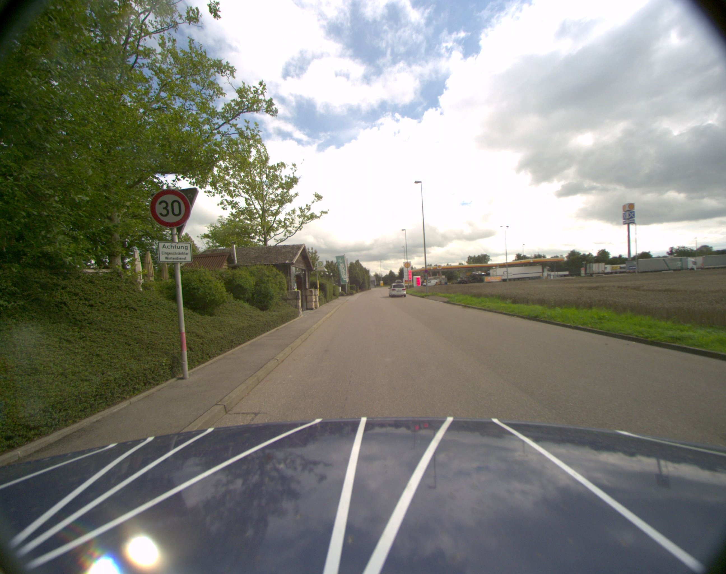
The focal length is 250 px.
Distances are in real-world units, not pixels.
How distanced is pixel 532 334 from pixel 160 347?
899 centimetres

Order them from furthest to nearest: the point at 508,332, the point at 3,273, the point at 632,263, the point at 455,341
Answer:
the point at 632,263 > the point at 508,332 > the point at 455,341 > the point at 3,273

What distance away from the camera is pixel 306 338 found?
794 cm

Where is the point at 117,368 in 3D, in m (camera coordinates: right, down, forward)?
(-3.32, 1.05, 3.43)

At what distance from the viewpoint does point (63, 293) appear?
4.08 m

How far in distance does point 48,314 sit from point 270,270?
248 inches

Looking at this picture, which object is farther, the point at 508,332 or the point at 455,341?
the point at 508,332

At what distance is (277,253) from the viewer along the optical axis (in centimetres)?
1331

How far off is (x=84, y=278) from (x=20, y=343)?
190 cm

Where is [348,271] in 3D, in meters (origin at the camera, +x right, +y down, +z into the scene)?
(-2.87, -3.28, 45.01)

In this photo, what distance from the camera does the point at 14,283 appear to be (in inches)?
139

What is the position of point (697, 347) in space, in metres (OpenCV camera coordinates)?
(6.60, 1.15, 5.06)

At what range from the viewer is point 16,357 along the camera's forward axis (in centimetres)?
289

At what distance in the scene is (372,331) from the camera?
9.10 m

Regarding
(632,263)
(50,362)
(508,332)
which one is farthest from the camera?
(632,263)

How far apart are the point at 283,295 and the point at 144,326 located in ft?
17.8

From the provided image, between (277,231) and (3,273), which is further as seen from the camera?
(277,231)

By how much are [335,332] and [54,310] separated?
21.8ft

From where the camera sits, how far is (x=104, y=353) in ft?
11.6

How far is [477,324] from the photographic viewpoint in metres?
9.58

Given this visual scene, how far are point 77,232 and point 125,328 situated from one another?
1.60 m

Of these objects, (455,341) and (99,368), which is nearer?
(99,368)

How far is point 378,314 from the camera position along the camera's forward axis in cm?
1391
